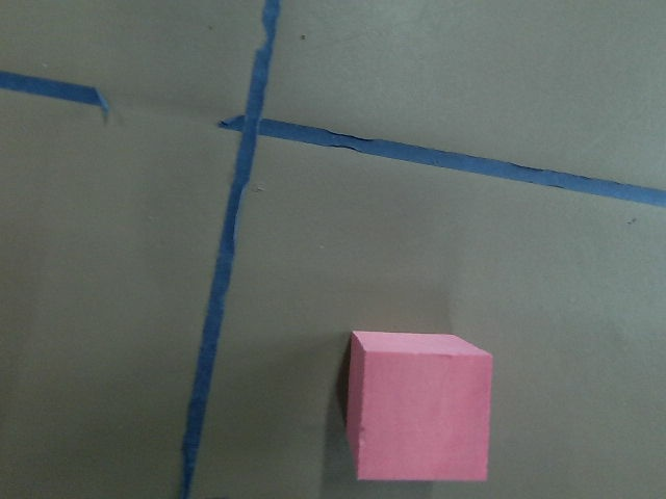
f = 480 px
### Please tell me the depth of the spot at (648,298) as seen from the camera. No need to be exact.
Roughly 11 inches.

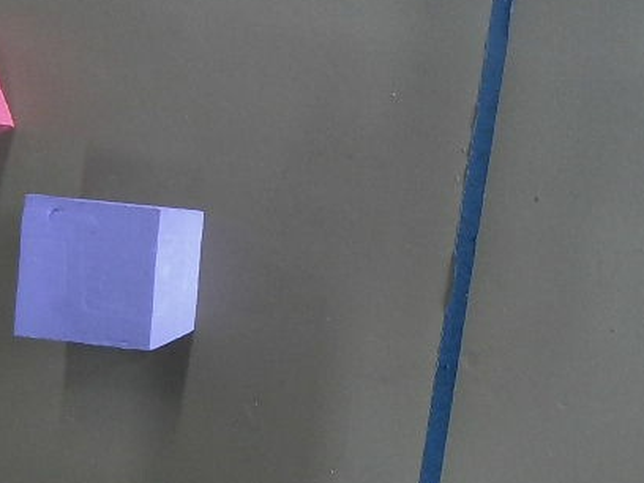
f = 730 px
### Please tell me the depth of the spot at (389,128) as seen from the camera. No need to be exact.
Roughly 14 inches.

